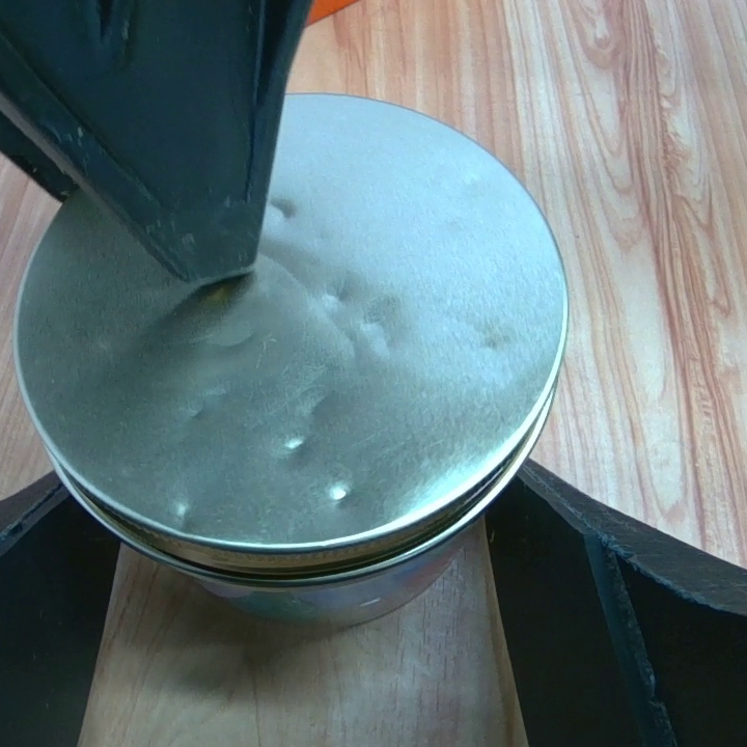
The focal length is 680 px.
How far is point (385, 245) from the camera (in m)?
0.10
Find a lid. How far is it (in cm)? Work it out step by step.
Position in the image: (280, 411)
Edges: (51, 453), (545, 225)
Size in the image = √((545 − 51)² + (453 − 225)²) = 544 px
Real size ≈ 7.8 cm
Depth = focal length × real size ÷ size in the image = 680 × 7.8 ÷ 544 = 9.8 cm
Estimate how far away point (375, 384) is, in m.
0.09
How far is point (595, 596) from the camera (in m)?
0.09
